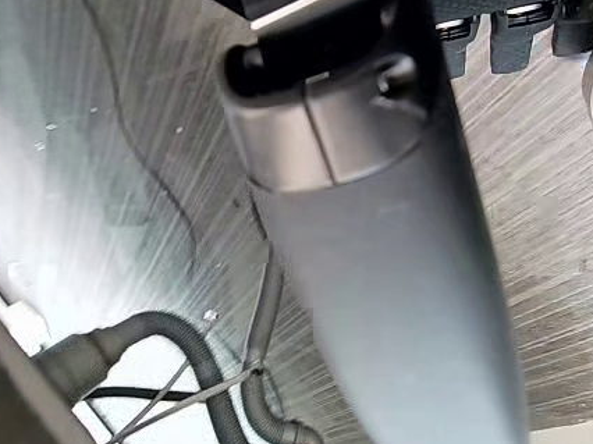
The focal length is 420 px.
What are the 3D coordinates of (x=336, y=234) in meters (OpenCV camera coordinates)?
(0.005, 0.002, 0.056)

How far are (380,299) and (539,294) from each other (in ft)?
2.14

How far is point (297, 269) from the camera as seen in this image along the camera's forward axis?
0.06 m

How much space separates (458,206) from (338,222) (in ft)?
0.05

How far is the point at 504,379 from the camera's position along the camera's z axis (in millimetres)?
67

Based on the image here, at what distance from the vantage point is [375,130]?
0.05m

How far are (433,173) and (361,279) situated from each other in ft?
0.06

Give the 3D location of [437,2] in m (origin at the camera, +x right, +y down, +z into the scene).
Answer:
(0.022, -0.035, 0.064)

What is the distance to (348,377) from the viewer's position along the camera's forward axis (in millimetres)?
69

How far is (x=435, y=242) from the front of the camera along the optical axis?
2.19 inches

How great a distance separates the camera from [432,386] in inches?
2.60

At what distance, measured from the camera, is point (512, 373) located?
68 millimetres

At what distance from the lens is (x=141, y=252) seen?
3.455ft

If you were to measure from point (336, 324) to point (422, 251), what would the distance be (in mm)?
17

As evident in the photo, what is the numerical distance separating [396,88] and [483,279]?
0.03 m

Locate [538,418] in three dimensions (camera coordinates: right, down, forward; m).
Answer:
(0.410, 0.333, 0.707)

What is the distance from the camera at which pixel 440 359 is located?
0.207ft
